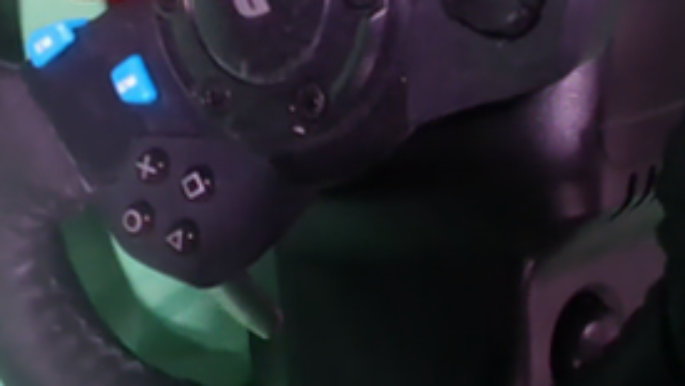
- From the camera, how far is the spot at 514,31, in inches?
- 8.5 in
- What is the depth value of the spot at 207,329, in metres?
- 0.434 m
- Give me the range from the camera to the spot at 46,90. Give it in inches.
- 11.5 in
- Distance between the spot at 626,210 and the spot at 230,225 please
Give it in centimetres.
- 10.2 cm
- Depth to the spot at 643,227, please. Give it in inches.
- 12.3 in
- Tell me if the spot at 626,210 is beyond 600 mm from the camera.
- no
